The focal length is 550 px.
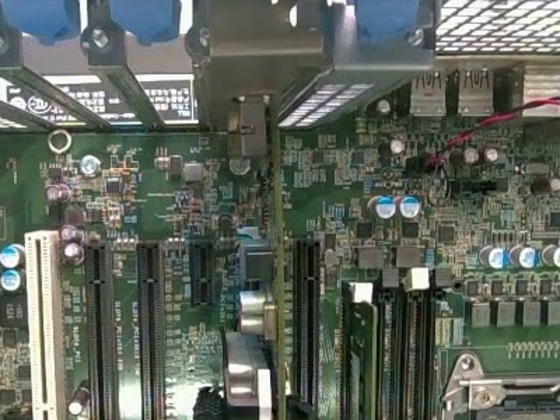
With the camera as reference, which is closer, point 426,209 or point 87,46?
point 87,46

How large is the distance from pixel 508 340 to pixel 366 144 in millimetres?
100

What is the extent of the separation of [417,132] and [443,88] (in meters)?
0.021

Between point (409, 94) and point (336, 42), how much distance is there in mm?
109

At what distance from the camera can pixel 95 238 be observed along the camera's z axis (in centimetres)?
20.9

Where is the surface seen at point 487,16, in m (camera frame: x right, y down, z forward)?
(0.053, -0.049, 0.149)

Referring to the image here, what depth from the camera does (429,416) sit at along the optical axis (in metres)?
0.229

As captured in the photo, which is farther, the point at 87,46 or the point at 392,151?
the point at 392,151

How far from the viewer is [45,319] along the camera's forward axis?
19.9 centimetres

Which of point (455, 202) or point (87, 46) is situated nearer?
point (87, 46)

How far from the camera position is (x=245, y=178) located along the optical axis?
0.218m

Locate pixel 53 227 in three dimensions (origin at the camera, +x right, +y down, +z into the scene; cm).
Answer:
(-8.9, 0.7, 20.8)

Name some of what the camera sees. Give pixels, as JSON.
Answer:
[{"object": "gpu", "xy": [248, 389]}]

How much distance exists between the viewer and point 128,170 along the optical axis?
0.211 meters

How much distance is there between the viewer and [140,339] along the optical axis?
0.701 ft

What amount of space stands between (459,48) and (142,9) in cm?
12.1

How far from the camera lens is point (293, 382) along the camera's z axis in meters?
0.222

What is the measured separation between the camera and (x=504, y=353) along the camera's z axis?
23.3 cm
